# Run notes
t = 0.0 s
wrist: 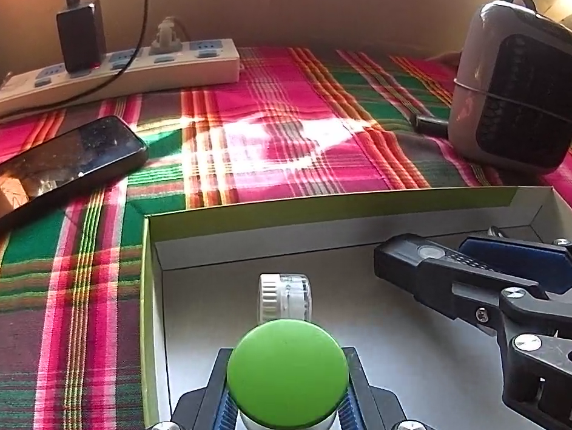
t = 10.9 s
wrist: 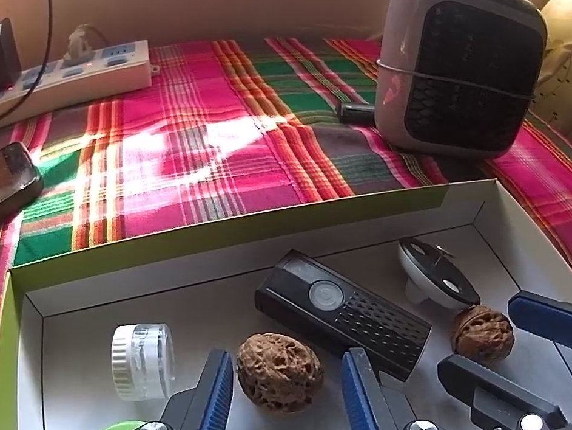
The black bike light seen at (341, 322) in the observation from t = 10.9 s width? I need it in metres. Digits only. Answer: 0.026
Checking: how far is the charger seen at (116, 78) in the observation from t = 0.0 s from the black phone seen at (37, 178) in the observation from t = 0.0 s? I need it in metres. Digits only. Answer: 0.144
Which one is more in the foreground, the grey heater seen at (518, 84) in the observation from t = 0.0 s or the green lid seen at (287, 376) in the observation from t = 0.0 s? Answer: green lid
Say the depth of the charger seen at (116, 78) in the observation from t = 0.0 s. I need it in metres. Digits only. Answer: 0.286
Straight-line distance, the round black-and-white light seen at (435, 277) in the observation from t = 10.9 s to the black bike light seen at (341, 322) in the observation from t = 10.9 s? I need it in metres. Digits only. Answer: 0.047
